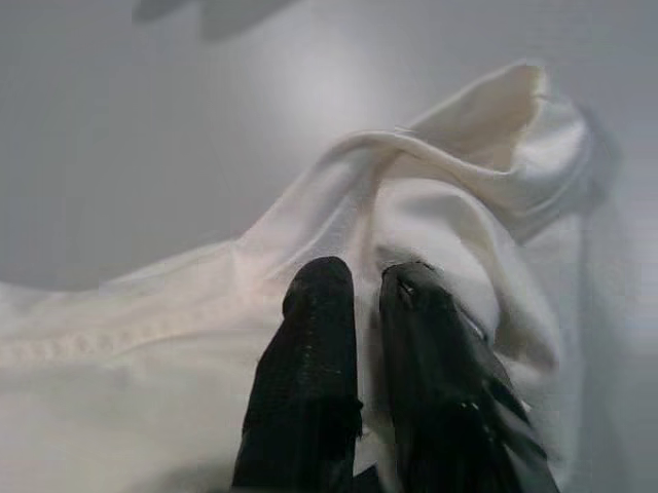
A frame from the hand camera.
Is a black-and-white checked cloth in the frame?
no

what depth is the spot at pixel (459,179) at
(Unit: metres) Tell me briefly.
Estimated at 0.109 m.

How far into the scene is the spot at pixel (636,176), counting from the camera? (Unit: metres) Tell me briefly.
I'd estimate 0.115 m.

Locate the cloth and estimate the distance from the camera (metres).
(431,206), 0.104 m

